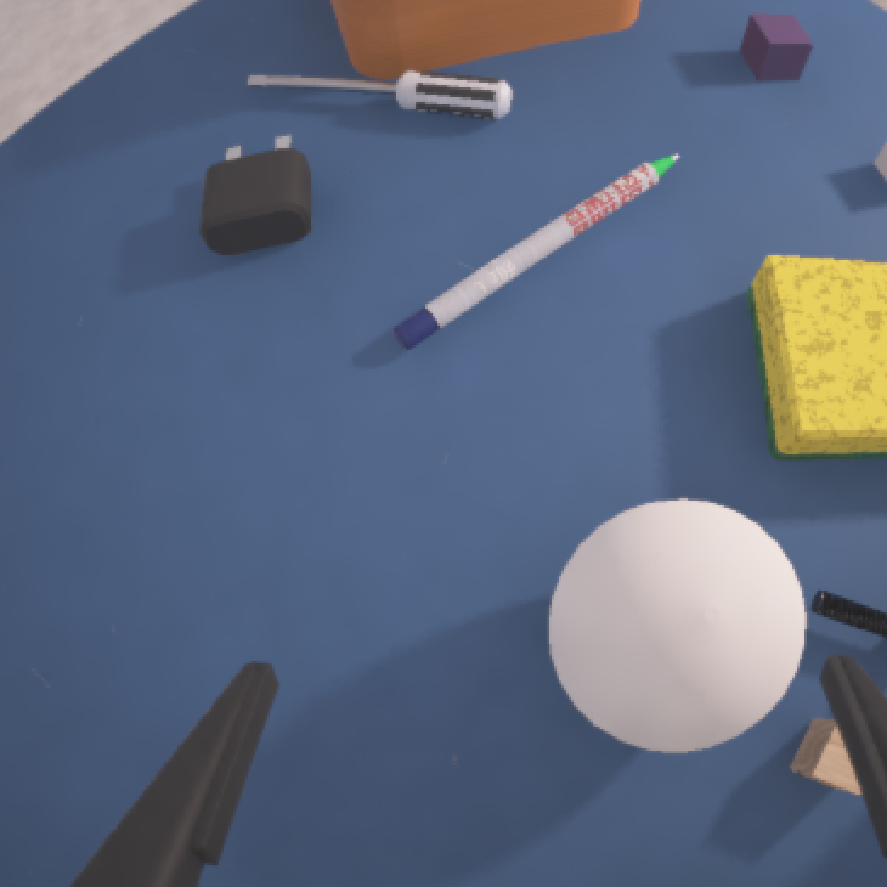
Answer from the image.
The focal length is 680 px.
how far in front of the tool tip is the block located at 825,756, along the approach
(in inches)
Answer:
1.2 in
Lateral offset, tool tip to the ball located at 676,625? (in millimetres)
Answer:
Right 27 mm
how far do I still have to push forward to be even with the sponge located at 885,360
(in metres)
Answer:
0.122 m
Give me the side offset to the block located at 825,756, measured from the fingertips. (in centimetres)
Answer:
Right 8.1 cm
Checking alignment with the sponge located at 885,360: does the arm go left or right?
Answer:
Right
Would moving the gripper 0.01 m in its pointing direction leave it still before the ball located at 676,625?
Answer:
Yes
